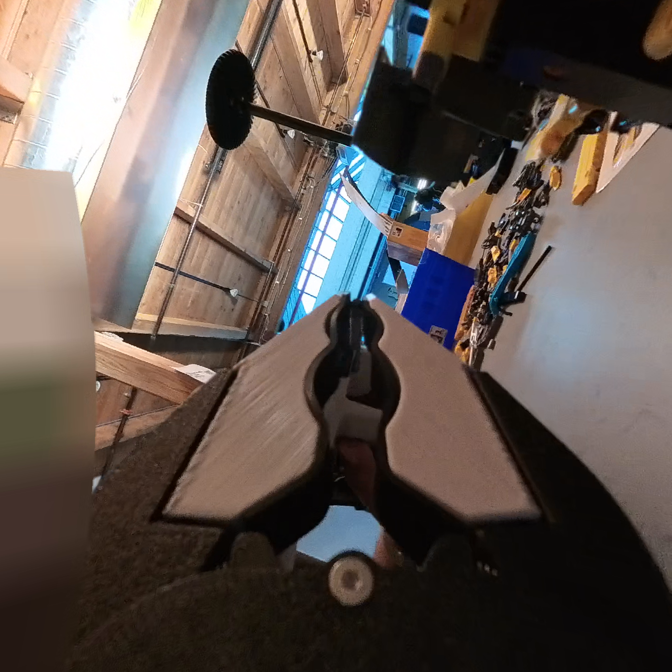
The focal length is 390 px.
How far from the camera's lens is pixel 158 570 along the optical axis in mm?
59

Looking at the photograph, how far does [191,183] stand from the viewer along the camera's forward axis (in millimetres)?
4114

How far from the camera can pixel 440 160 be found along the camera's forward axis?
122mm

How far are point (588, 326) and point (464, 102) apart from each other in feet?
0.514

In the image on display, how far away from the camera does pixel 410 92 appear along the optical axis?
10.5 centimetres

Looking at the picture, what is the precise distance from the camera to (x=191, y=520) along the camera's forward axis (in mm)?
65

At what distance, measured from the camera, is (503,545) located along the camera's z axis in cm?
5.9

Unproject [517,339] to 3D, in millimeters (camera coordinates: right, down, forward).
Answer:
(162, 2, 334)

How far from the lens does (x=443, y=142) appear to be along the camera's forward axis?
12.0 centimetres

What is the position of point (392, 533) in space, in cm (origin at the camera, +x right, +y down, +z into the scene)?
(1.2, 4.0, 7.9)

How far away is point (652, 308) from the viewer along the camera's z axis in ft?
0.532

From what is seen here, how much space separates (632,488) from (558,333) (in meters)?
0.133

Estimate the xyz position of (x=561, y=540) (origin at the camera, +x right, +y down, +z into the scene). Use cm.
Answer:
(3.6, 3.2, 5.9)

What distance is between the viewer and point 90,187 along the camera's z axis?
7.897 feet

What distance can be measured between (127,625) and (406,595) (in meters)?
0.035

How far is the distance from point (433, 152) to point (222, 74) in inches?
79.11
